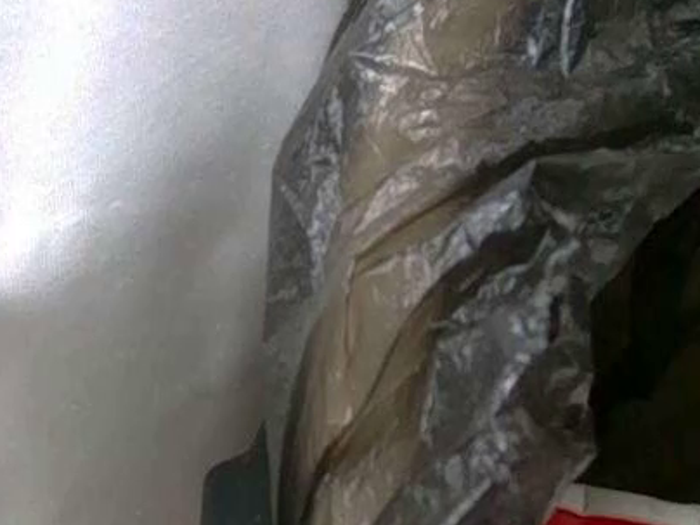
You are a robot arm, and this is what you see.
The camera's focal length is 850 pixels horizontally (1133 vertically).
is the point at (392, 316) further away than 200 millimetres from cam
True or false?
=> False.
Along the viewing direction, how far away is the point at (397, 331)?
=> Approx. 96 millimetres.
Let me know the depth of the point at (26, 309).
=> Approx. 111 millimetres.
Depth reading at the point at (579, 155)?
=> Approx. 104 millimetres.
